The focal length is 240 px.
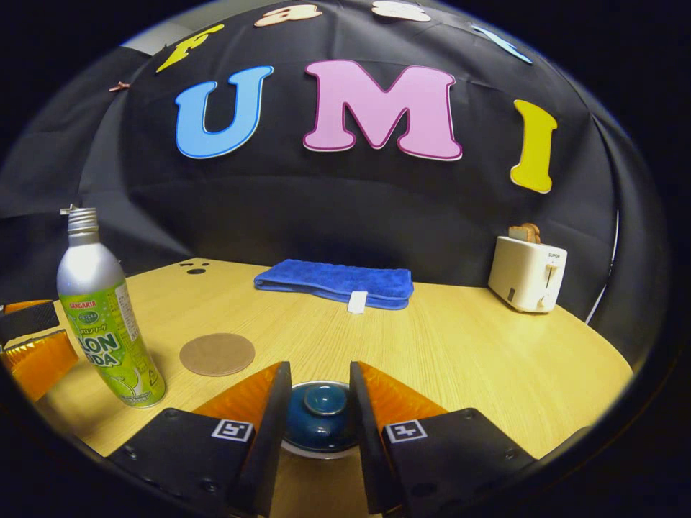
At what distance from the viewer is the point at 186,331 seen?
267mm

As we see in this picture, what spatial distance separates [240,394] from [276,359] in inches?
6.78

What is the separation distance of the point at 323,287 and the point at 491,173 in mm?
524

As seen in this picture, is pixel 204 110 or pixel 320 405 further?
pixel 204 110

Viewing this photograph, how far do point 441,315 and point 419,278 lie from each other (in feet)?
0.700

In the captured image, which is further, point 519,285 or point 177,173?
point 177,173

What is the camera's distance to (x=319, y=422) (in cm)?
9.9

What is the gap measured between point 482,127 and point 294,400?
0.672m

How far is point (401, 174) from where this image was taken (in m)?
0.506

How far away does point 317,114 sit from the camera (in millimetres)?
462

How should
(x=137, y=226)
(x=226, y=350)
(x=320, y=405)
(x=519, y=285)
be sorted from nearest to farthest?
(x=320, y=405) < (x=226, y=350) < (x=519, y=285) < (x=137, y=226)

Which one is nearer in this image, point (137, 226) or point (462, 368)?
point (462, 368)

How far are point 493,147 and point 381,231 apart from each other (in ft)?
1.311

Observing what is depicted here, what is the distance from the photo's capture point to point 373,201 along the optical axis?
0.543 metres

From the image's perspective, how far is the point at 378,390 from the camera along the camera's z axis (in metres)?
0.102

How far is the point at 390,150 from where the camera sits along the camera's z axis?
484mm

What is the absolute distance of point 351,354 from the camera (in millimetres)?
273

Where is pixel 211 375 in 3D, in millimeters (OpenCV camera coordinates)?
(-141, 142, 187)

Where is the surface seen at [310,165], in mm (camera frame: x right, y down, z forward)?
(-81, -263, 525)

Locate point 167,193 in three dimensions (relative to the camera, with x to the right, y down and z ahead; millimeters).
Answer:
(-605, -265, 591)

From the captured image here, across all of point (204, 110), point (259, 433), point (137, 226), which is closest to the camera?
point (259, 433)

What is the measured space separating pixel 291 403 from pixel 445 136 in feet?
1.999

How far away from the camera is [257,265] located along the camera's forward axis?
2.205ft
